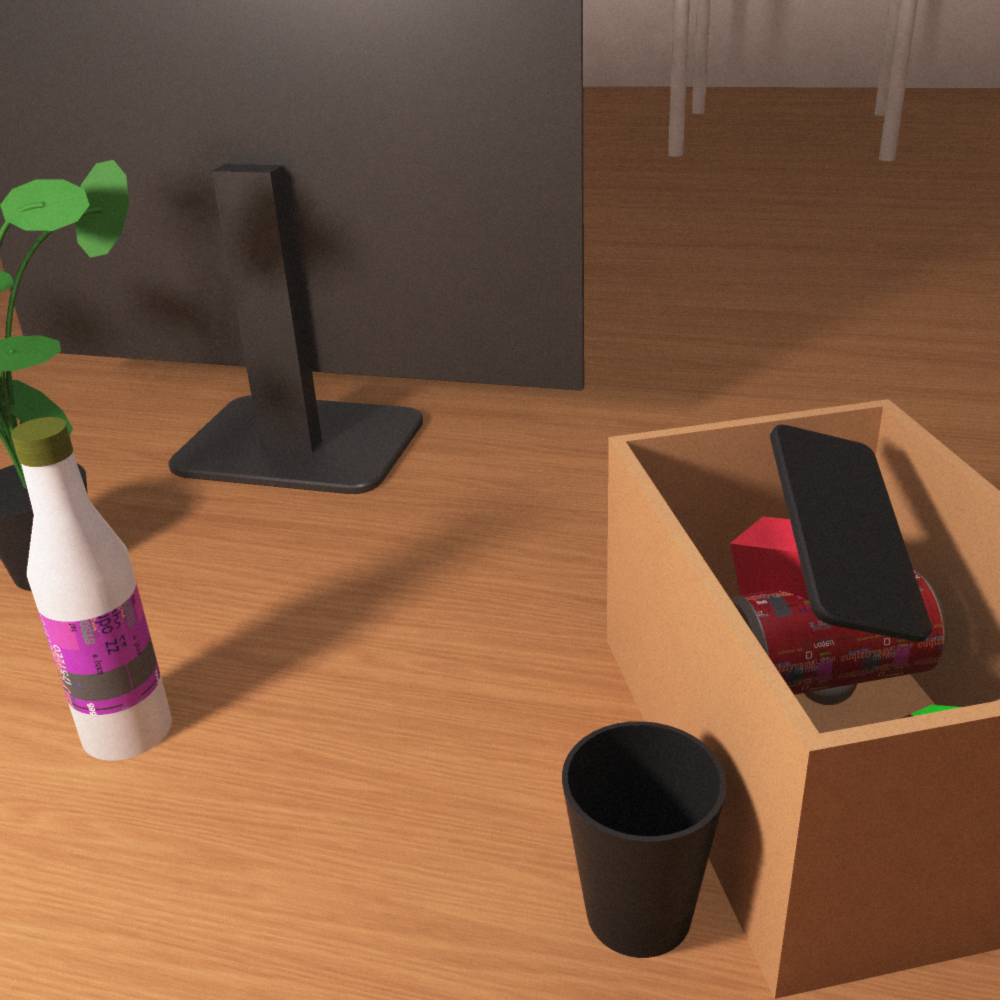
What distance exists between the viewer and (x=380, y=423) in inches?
43.48

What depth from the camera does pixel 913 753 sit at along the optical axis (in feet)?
1.560

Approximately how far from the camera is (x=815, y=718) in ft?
2.353

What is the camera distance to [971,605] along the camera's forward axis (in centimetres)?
66.5

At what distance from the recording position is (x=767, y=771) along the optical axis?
0.513 meters

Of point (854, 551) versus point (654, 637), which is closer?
point (854, 551)

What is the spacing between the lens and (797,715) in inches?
18.91

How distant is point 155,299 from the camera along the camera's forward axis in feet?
3.423

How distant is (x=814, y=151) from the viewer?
2.023 metres

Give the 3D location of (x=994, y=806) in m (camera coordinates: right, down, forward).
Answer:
(0.231, 0.143, 0.506)

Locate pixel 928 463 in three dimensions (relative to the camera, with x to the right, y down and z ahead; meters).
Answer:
(0.273, -0.023, 0.691)

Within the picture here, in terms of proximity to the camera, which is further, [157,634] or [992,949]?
[157,634]

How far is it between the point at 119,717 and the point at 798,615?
434 millimetres

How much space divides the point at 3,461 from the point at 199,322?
253 mm

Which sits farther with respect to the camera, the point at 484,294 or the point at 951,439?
the point at 951,439

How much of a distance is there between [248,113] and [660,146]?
134.6 cm

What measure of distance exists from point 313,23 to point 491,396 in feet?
1.406
